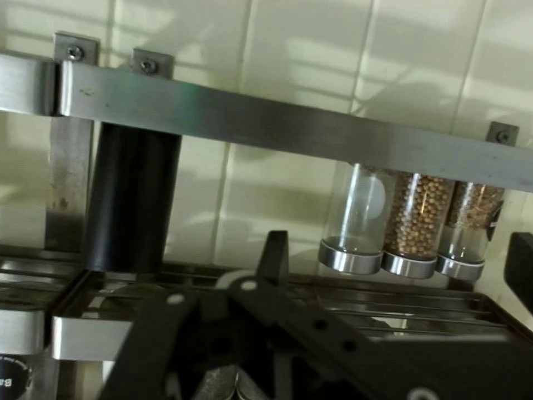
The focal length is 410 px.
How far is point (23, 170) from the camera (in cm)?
26.9
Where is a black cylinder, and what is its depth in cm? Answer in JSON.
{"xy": [132, 194], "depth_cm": 20.3}
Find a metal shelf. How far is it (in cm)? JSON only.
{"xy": [305, 128], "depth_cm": 21.1}
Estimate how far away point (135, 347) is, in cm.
8.9
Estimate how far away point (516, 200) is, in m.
0.355
